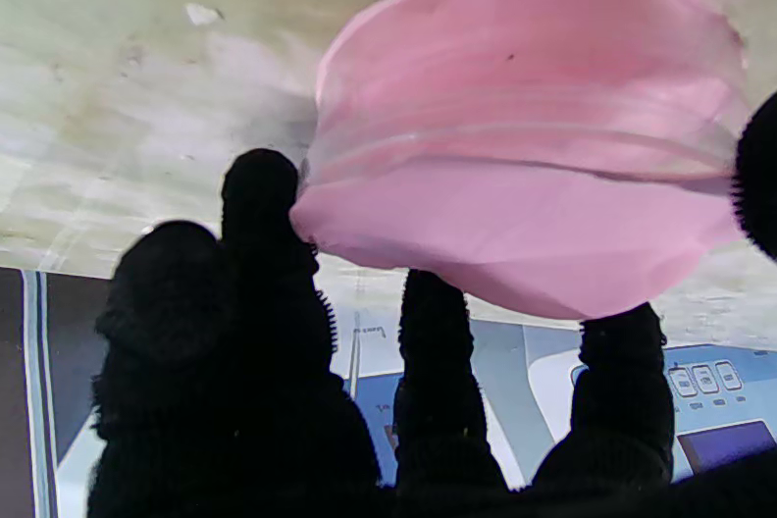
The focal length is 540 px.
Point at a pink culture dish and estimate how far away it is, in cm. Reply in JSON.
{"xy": [534, 109], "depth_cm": 7.5}
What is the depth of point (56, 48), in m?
0.103
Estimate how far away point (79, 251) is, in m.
0.244
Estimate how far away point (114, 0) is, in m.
0.090
